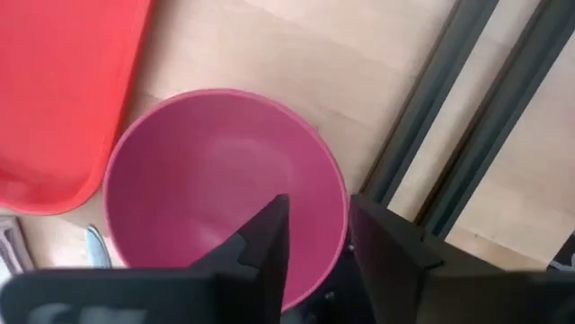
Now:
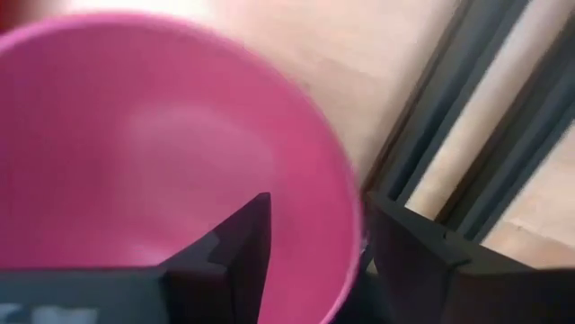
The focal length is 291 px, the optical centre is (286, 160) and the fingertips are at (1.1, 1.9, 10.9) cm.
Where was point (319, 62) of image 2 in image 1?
[329, 113]
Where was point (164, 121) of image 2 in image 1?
[225, 149]
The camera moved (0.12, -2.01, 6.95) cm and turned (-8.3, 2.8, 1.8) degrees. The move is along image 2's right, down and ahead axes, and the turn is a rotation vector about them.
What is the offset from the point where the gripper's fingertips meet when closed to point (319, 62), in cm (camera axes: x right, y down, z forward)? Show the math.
Same point in image 1: (329, 113)
Lens distortion: small, but the parallax is too slight for a reliable depth
Estimated depth: about 14.8 cm
Right of the camera = (x - centre x) * depth / focal length = (319 - 286) * 14.8 / 291 = 1.7 cm
Down from the camera = (y - centre y) * depth / focal length = (62 - 160) * 14.8 / 291 = -5.0 cm
Offset = (right, down, depth) - fingertips = (1.7, -5.0, 14.8) - (1.1, 1.9, 10.9) = (0.6, -6.9, 3.9) cm
If I closed now, would that point be between the fingertips? no
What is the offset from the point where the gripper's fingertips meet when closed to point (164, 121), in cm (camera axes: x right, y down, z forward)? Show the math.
Same point in image 1: (225, 149)
Lens distortion: small
Without the rotation = (225, 149) rotated by (8.3, -2.8, -1.8) degrees = (208, 108)
Disparity in x = 208 - 164 = 44 px
Pixels from centre = 208 - 286 = -78 px
Depth = (focal length * move right - pixels from centre * move ahead) / disparity = (291 * 0.12 - (-78) * 6.95) / 44 = (34.92 - (-542.1)) / 44 = 577.02 / 44 = 13.1 cm
Right of the camera = (x - centre x) * depth / focal length = (164 - 286) * 13.1 / 291 = -5.5 cm
Down from the camera = (y - centre y) * depth / focal length = (121 - 160) * 13.1 / 291 = -1.8 cm
Offset = (right, down, depth) - fingertips = (-5.5, -1.8, 13.1) - (1.1, 1.9, 10.9) = (-6.6, -3.7, 2.2) cm
If I closed now, would that point be between the fingertips? no
